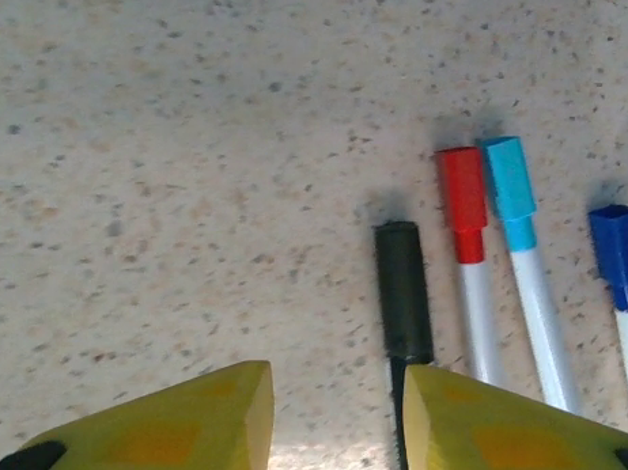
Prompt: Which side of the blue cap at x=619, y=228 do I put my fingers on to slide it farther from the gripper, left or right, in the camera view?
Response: left

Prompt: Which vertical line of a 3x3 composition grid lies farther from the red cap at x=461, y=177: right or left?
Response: left

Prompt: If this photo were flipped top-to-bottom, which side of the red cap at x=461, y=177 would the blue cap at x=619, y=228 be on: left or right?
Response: right

